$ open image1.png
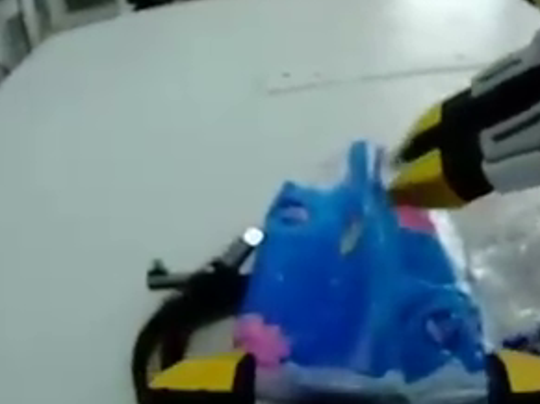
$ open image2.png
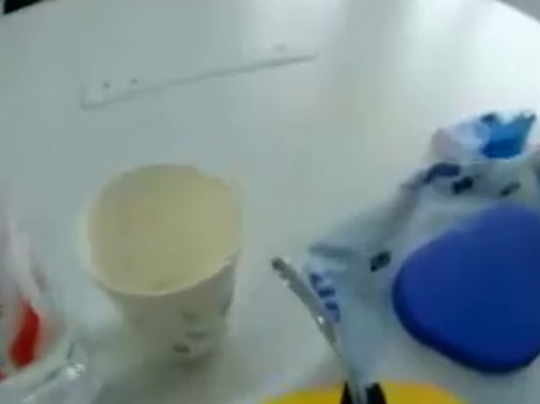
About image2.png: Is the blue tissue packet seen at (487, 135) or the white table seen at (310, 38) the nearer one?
blue tissue packet

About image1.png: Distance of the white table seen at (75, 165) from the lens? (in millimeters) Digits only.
322

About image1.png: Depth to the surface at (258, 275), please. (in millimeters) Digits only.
179

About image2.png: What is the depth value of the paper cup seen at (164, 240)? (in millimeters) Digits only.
171

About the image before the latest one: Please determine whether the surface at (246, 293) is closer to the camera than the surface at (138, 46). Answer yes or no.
Yes

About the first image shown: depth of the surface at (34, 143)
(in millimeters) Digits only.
370

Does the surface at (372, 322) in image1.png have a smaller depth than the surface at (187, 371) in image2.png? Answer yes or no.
Yes

